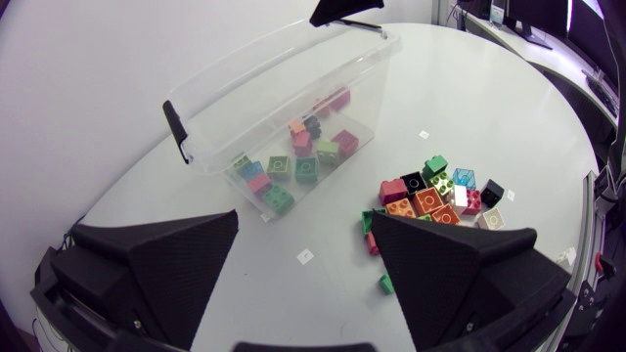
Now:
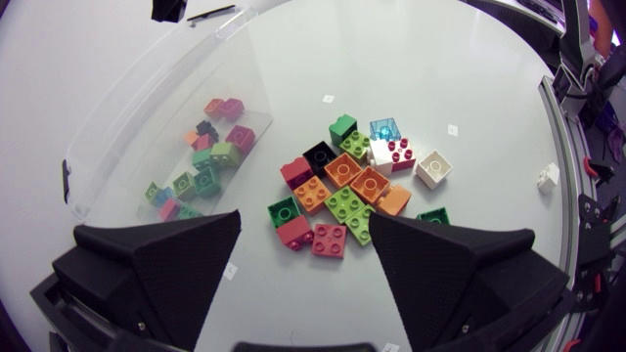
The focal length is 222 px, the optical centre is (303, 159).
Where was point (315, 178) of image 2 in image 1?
[406, 200]
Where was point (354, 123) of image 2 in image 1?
[445, 165]
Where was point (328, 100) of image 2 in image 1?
[423, 135]
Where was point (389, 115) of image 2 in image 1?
[471, 168]
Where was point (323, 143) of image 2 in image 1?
[418, 173]
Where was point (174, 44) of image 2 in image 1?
[303, 33]
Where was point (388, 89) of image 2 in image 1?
[472, 143]
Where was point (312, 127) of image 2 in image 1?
[406, 155]
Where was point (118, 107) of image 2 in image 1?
[236, 71]
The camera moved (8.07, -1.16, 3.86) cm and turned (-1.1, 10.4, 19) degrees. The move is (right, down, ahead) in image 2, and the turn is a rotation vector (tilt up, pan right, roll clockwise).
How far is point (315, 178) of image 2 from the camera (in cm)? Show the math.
In image 1: (406, 200)
Lens distortion: too large to triangulate
Estimated depth ≈ 24.3 cm
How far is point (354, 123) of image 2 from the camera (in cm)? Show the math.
In image 1: (445, 165)
Lens distortion: too large to triangulate
Estimated depth ≈ 26.4 cm
